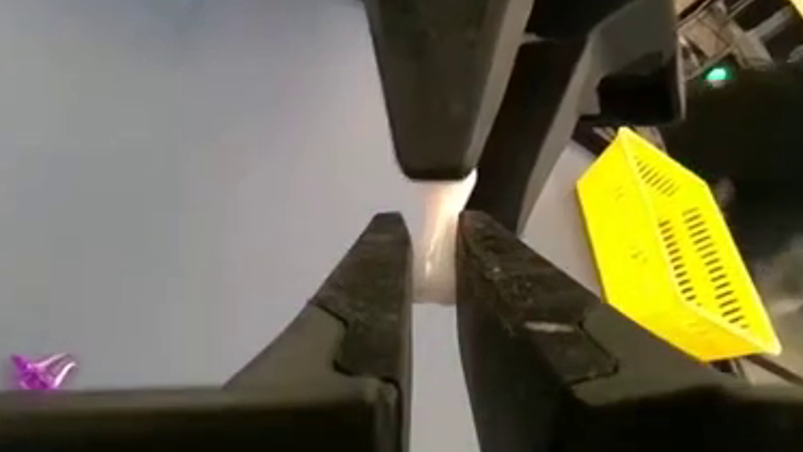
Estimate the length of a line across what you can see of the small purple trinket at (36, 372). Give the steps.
True size ~ 1.7 cm
Endpoints: (16, 374), (72, 371)
Size in the image = sqrt((72 - 16)**2 + (374 - 371)**2) = 56 px
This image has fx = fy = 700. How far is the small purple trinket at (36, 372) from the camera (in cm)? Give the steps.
Distance from the camera = focal length * true size / size in the image = 700 * 1.7 / 56 = 21.2 cm
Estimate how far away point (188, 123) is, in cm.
33.1
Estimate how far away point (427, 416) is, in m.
0.315
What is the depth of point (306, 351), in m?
0.064
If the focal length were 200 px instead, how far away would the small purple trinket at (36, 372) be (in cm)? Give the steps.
Distance from the camera = focal length * true size / size in the image = 200 * 1.7 / 56 = 6.1 cm
